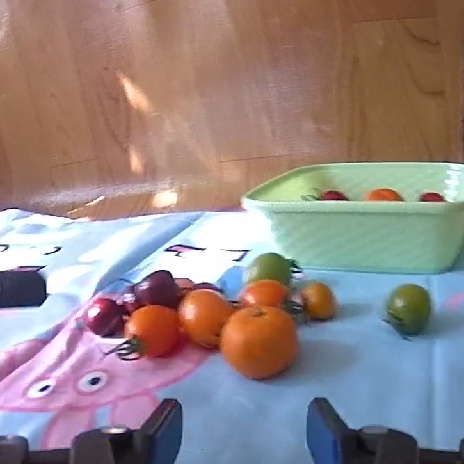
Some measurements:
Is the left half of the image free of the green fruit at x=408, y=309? yes
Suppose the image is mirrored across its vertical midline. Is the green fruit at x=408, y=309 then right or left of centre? left
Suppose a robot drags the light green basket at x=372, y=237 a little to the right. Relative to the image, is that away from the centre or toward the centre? away from the centre
